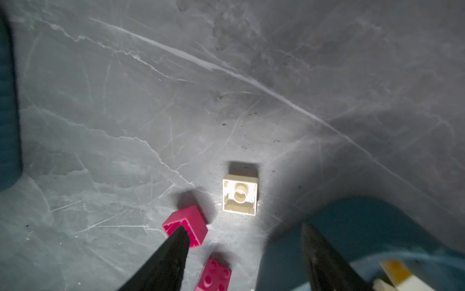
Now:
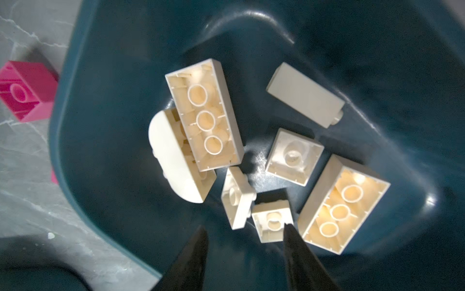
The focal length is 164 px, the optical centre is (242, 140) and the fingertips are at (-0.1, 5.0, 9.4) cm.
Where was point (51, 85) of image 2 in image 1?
[202, 225]
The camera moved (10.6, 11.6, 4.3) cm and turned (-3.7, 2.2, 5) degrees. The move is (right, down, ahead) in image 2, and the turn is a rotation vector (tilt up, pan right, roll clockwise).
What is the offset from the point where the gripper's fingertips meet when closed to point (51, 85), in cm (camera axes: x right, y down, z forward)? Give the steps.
In image 1: (202, 225)
Lens distortion: small
With the camera's turn undone = (202, 225) rotated by (3.7, -2.2, -5) degrees = (204, 216)
Disparity in x = 204 - 51 = 153 px
Pixels from centre = 204 - 242 = -38 px
Depth = (focal length * move right - pixels from centre * move ahead) / disparity = (164 * 10.6 - (-38) * 4.3) / 153 = (1738.4 - (-163.4)) / 153 = 1901.8 / 153 = 12.4 cm
Right of the camera ≈ -14.6 cm
Down from the camera ≈ -3.9 cm
From the fingertips = (right, down, depth) - fingertips = (-14.6, -3.9, 12.4) - (-0.1, 5.0, 9.4) = (-14.5, -8.9, 3.0) cm
Between the fingers? no
